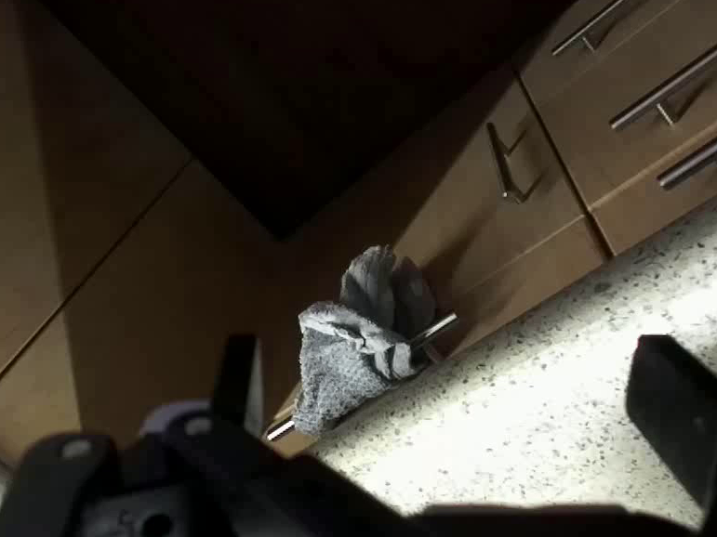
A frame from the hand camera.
Q1. The counter @ x=532, y=406 closer than 0.8 metres to the lens? Return a boolean.
A1. True

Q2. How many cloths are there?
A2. One

Q3. Measure the straight-line distance from the spot at pixel x=13, y=148 to the spot at pixel x=236, y=199. (Unit: metres)
A3. 0.453 metres

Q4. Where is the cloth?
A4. The grey cloth is hanging on a metal bar handle.

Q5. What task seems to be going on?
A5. Hanging up or fetching a towel

